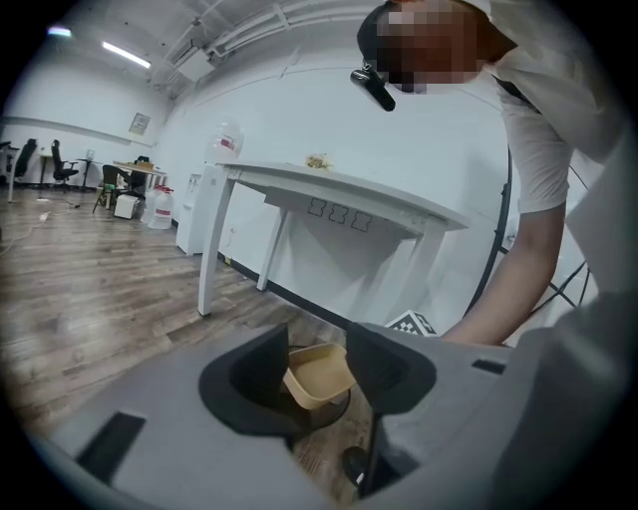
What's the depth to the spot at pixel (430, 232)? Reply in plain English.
About 32.0 centimeters from the camera.
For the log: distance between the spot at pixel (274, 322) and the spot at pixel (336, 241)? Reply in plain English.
About 64.8 centimeters apart.
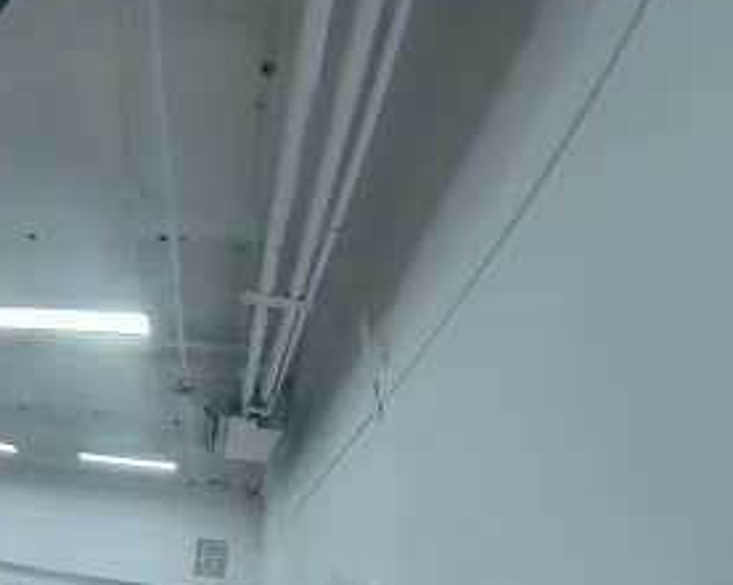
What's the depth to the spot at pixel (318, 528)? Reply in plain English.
About 243.3 centimeters from the camera.
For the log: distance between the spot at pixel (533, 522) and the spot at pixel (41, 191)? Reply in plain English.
About 331.5 centimeters apart.
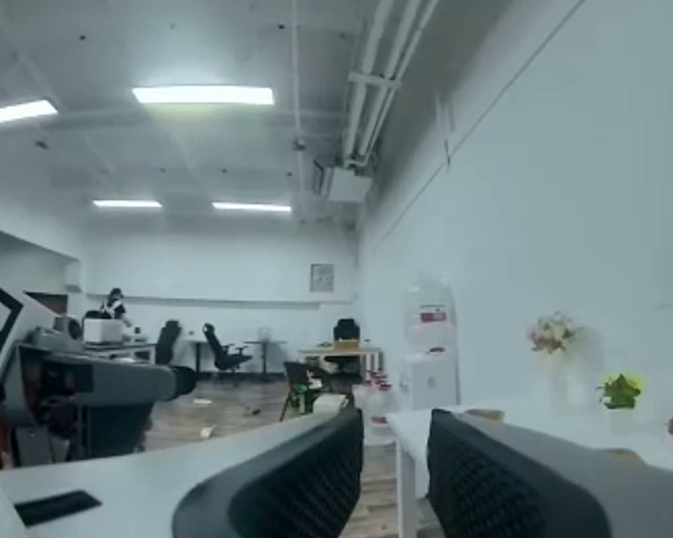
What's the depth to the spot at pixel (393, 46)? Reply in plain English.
About 167.7 centimeters from the camera.
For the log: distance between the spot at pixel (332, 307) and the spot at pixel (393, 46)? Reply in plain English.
About 490.9 centimeters apart.
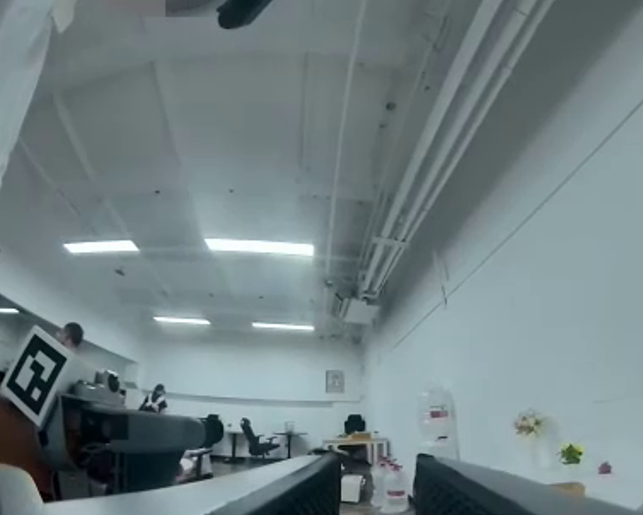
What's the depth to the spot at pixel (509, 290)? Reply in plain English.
About 133.7 centimeters from the camera.
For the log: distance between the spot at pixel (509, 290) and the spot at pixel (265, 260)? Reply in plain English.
About 369.0 centimeters apart.
